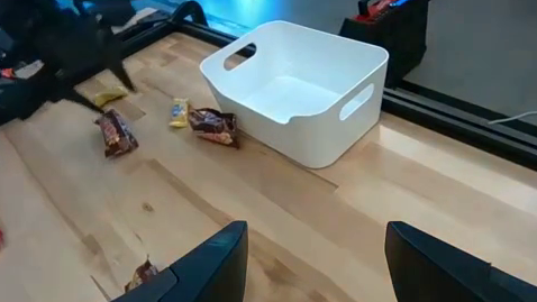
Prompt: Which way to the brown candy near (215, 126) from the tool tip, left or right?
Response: left

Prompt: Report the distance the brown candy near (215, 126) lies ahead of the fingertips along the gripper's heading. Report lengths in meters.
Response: 0.335 m

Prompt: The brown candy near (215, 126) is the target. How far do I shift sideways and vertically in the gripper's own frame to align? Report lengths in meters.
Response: 0.104 m to the left; 0.034 m down

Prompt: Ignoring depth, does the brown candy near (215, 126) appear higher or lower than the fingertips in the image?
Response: higher

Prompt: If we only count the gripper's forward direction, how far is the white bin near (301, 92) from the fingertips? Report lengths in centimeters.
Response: 41.0 cm

